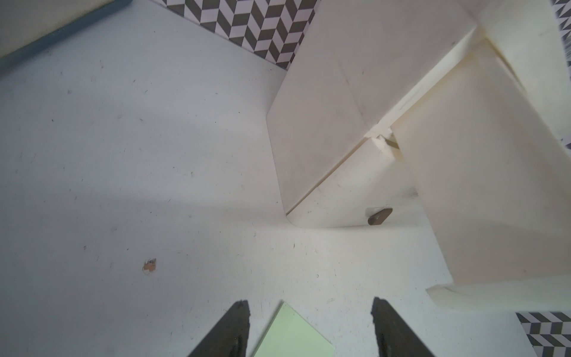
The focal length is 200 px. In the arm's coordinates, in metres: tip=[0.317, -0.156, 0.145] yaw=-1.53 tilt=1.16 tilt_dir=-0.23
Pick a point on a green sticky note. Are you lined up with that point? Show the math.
Green sticky note: at (290, 339)
Spot straight below the gripper: (225, 318)
Error right in the image ≈ 0.069 m
Error up in the image ≈ -0.015 m
Image right, in the arm's axes = (cos(yaw), sin(yaw)) = (cos(-1.53), sin(-1.53)) = (0.041, -0.999)
Image up, in the arm's axes = (-sin(yaw), cos(yaw)) = (0.999, 0.041)
Move = error right * image right + error up * image up = 0.069 * (0.041, -0.999) + (-0.015) * (0.999, 0.041) = (-0.012, -0.070) m
New position = tip + move = (0.317, -0.156) + (-0.012, -0.070) = (0.305, -0.226) m
Length of the move = sqrt((-0.012)^2 + (-0.070)^2) = 0.071 m
Lined up (within 0.02 m)? 0.071 >= 0.02, so no
